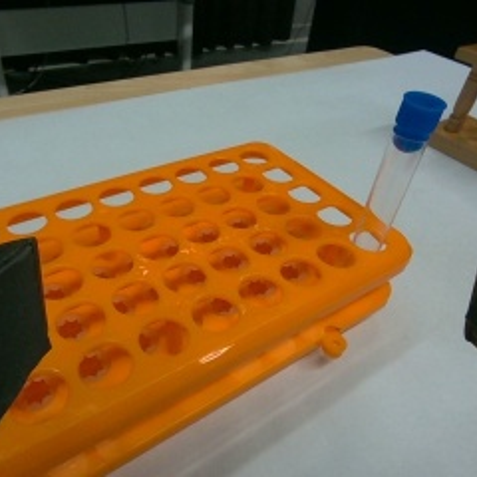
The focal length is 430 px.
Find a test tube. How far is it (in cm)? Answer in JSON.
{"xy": [424, 106], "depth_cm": 16.1}
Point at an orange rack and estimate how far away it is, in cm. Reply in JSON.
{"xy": [209, 277], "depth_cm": 18.2}
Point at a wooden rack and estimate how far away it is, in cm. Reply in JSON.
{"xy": [470, 140], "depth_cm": 38.5}
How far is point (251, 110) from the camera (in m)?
0.429
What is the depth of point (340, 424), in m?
0.187
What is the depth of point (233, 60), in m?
2.319
